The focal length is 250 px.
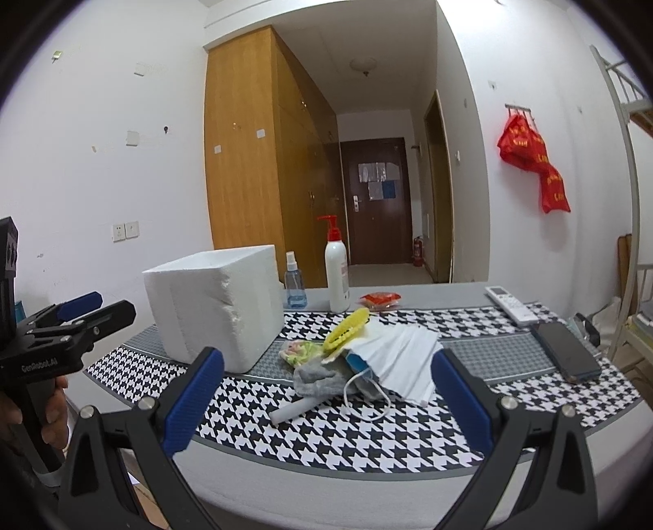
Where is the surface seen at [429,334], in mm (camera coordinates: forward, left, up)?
(316, -140, -79)

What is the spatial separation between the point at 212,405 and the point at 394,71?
3177 mm

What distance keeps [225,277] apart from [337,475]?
0.25 m

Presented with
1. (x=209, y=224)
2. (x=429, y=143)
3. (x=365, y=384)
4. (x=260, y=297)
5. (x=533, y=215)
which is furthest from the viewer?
(x=429, y=143)

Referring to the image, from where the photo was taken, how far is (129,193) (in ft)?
3.18

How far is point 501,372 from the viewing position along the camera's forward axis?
10.05 inches

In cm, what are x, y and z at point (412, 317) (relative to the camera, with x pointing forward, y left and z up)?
(45.9, -16.5, -7.7)

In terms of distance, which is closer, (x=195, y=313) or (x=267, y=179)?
(x=195, y=313)

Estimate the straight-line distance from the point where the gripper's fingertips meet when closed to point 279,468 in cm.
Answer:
15.4

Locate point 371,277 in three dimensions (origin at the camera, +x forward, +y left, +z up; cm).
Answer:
(339.2, -60.6, 0.6)

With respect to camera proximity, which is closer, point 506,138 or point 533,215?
point 506,138

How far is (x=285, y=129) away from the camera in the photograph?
5.131ft

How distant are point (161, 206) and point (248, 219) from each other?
60.8 centimetres

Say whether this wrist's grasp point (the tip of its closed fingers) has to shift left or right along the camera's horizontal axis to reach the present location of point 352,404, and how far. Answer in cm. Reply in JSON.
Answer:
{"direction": "right", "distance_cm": 2.8}

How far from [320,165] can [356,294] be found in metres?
2.33

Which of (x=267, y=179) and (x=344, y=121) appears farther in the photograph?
(x=344, y=121)

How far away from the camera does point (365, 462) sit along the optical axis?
0.18 metres

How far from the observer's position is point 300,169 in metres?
1.90

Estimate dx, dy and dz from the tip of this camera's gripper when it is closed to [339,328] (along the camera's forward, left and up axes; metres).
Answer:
(0.166, -0.014, -0.025)

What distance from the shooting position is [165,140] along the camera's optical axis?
45.27 inches

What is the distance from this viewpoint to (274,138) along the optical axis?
4.648 ft

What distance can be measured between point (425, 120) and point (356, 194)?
67.46 inches

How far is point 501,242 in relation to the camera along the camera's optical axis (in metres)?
1.18

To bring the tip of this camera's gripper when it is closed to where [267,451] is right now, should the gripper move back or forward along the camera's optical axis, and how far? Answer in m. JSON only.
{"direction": "forward", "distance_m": 0.069}

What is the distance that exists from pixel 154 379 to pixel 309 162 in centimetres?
220.8

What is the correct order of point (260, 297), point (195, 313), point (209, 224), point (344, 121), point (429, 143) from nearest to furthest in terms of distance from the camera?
point (195, 313) < point (260, 297) < point (209, 224) < point (429, 143) < point (344, 121)

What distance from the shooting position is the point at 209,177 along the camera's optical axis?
1589 millimetres
